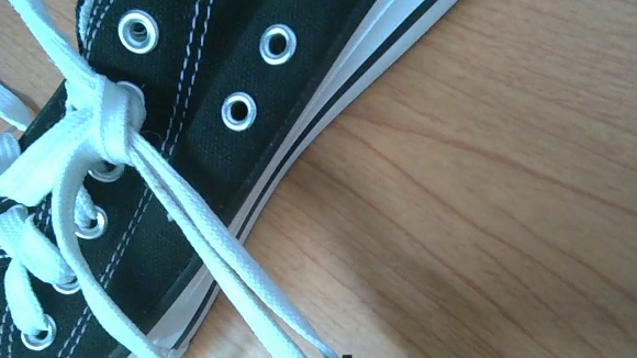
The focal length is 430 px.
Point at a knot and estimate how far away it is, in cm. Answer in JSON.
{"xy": [119, 103], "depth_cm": 9.6}
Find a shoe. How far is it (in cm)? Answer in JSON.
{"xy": [207, 75], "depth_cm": 9.9}
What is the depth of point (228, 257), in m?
0.097
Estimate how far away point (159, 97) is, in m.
0.101
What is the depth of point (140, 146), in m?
0.097
